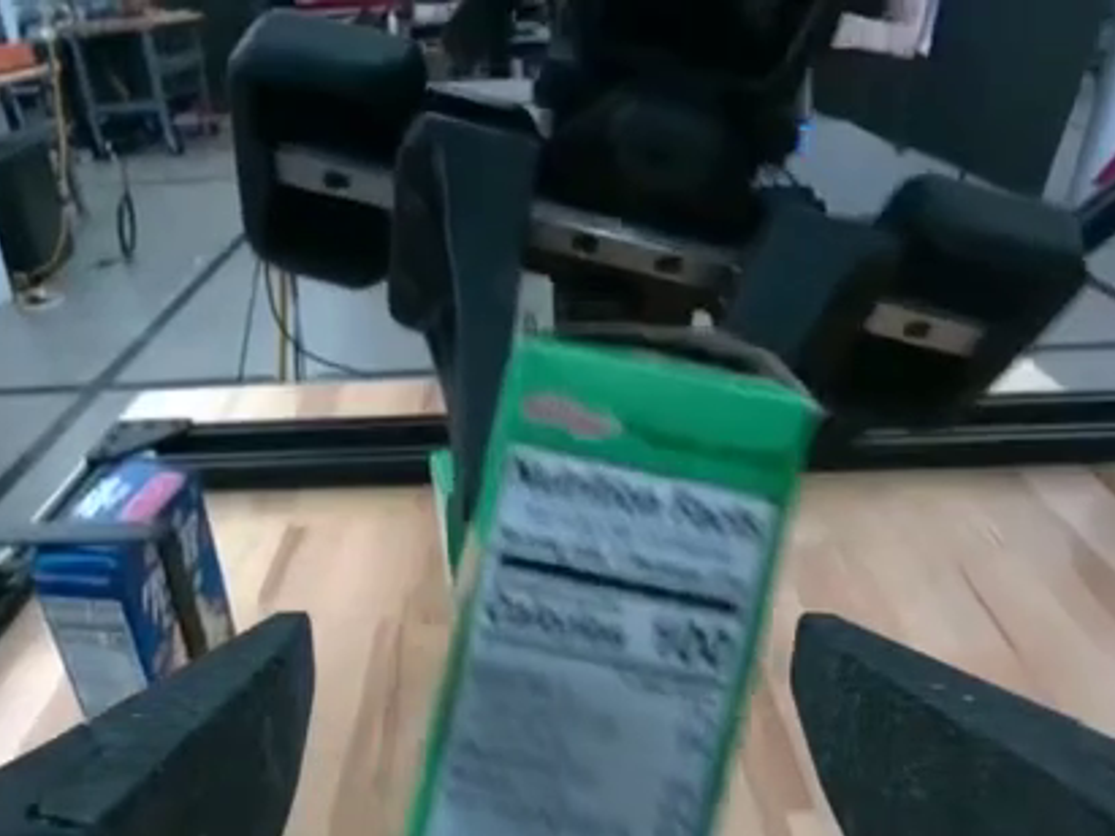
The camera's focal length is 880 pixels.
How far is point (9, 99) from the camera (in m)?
4.537
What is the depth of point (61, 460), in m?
2.575
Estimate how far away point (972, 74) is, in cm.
405.8
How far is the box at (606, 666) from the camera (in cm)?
11.8
